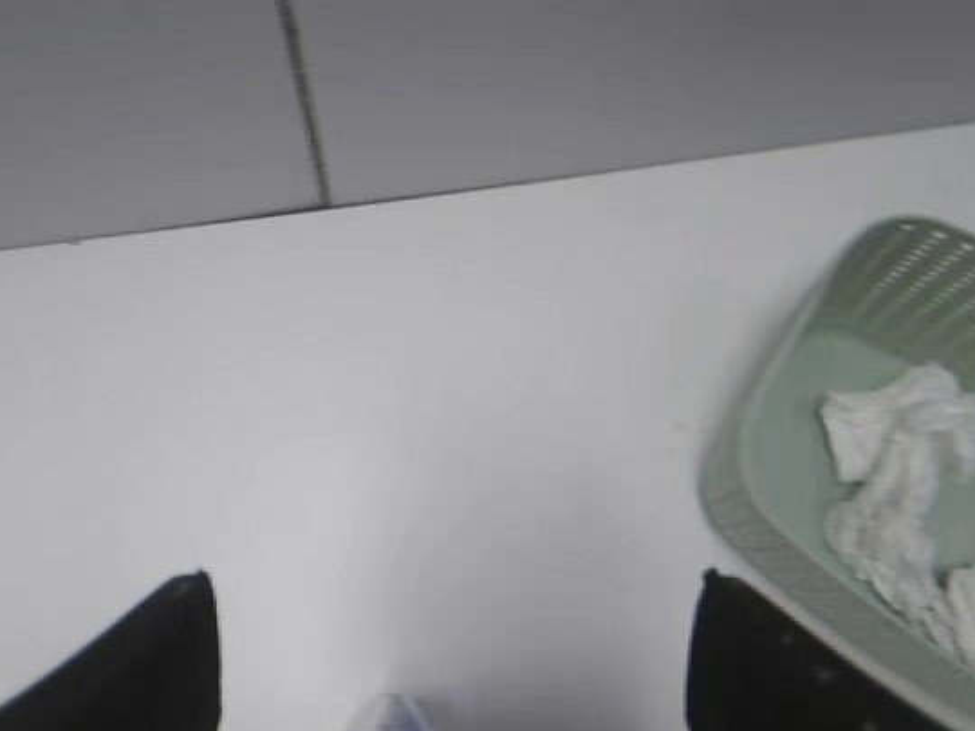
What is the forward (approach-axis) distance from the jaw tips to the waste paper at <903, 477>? ~27.7 cm.
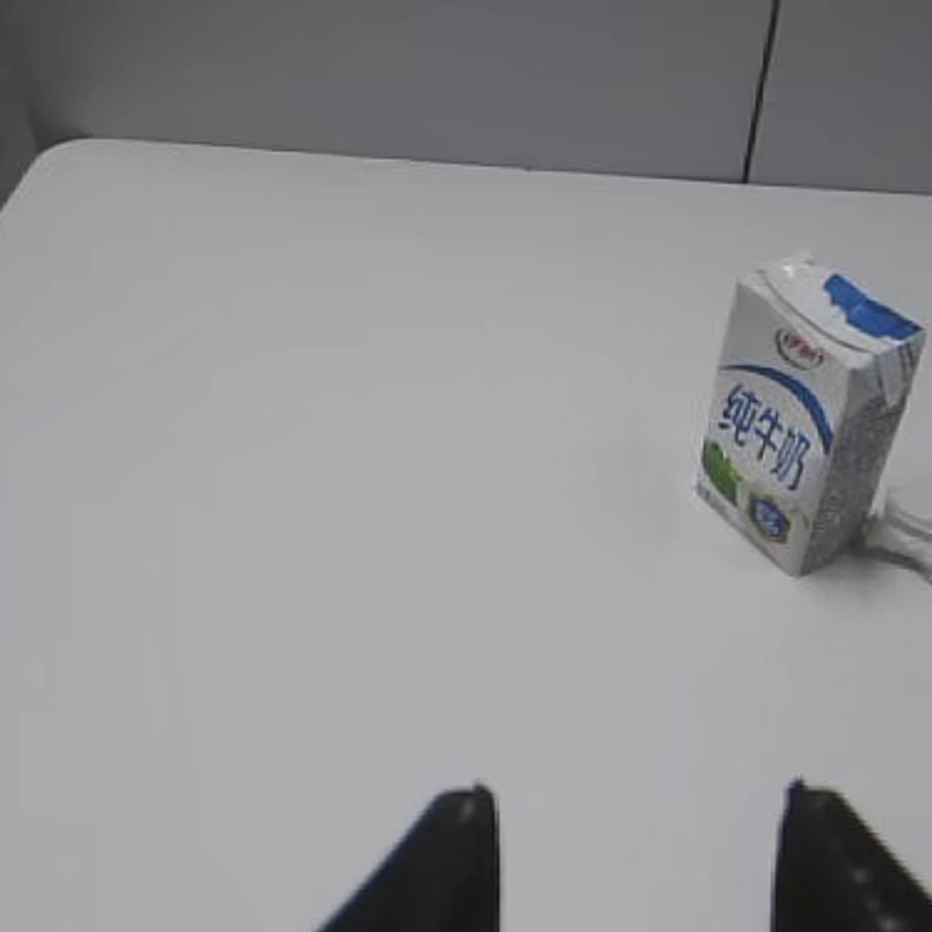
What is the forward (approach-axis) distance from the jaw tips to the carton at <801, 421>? ~33.5 cm.
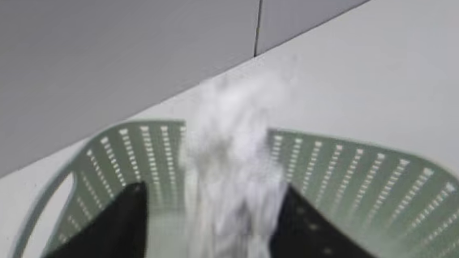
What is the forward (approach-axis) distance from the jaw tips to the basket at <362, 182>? ~9.9 cm.
